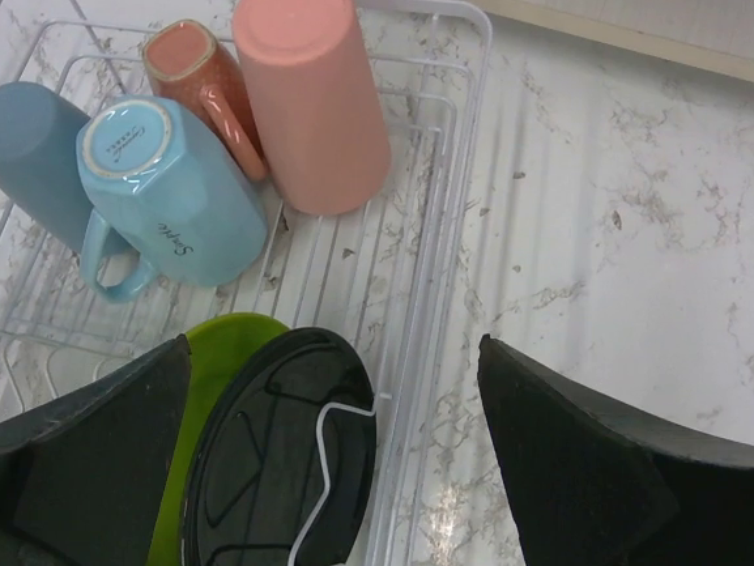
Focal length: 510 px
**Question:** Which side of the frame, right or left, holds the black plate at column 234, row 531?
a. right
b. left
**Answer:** b. left

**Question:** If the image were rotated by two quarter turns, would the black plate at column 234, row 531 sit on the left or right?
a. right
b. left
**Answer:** a. right

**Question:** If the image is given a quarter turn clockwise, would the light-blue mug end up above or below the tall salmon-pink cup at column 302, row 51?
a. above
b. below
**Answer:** a. above

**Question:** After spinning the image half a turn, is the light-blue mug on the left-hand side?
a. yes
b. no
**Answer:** b. no

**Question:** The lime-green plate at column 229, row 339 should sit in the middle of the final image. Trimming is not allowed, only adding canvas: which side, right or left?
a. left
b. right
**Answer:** a. left

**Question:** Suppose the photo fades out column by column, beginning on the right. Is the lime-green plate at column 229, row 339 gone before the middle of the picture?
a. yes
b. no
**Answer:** b. no

